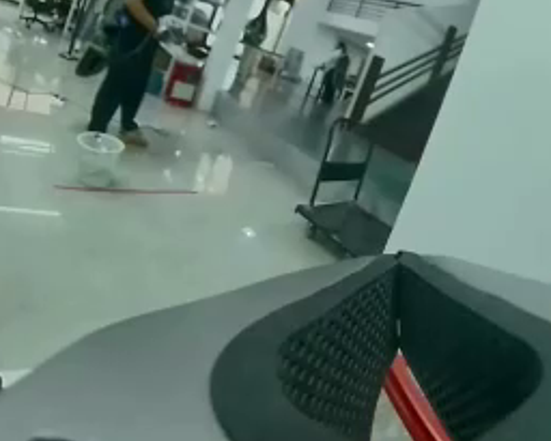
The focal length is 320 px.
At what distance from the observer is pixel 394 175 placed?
345.2 cm

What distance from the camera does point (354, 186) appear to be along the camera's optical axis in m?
2.788

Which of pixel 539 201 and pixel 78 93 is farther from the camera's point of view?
pixel 78 93

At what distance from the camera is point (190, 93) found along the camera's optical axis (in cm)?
422.1

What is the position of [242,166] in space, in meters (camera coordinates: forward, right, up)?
(3.159, -0.317, 0.484)

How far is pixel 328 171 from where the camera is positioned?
2252mm

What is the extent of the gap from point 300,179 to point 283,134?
2.204ft

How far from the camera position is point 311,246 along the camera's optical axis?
2.344 meters

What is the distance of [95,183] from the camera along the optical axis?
208.4 centimetres

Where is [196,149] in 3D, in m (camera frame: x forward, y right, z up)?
(3.162, -0.748, 0.628)

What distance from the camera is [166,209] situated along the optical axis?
2.178m

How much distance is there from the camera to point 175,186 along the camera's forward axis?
2.467 m

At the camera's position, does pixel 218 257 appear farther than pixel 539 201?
Yes

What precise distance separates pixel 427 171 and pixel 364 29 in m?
4.791

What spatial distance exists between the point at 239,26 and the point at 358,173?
2879 mm

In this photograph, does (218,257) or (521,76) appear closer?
(521,76)

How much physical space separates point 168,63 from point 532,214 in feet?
15.490
